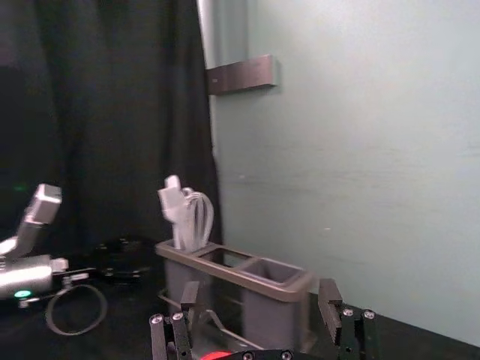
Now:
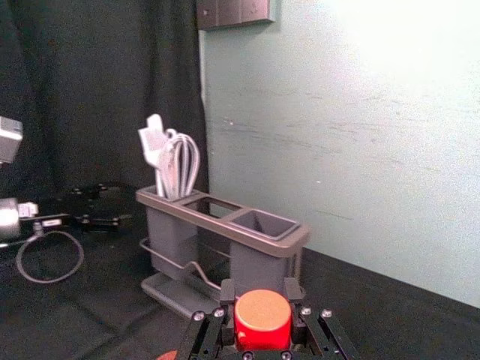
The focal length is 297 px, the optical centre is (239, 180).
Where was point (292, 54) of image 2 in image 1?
[294, 112]
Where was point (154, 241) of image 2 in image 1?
[172, 291]
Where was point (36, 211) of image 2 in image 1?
[66, 266]
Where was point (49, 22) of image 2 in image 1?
[81, 99]
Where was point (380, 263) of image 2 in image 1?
[398, 309]
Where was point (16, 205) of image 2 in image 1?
[49, 261]
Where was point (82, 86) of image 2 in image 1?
[106, 150]
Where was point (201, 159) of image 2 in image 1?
[214, 213]
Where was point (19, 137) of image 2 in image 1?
[58, 200]
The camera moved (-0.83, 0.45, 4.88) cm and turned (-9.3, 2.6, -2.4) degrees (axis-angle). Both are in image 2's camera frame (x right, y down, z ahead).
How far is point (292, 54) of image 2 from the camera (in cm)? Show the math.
In image 1: (294, 112)
Lens distortion: small
With the camera's turn undone = (294, 112) rotated by (9.3, -2.6, 2.4) degrees = (287, 62)
Disparity in y = 62 - 54 = 8 px, too small to triangulate
Depth ≈ 79.5 cm
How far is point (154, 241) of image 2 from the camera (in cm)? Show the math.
In image 1: (172, 291)
Lens distortion: small
With the camera's turn undone = (172, 291) rotated by (9.3, -2.6, 2.4) degrees = (158, 237)
Disparity in x = 158 - 154 = 4 px, too small to triangulate
Depth ≈ 40.9 cm
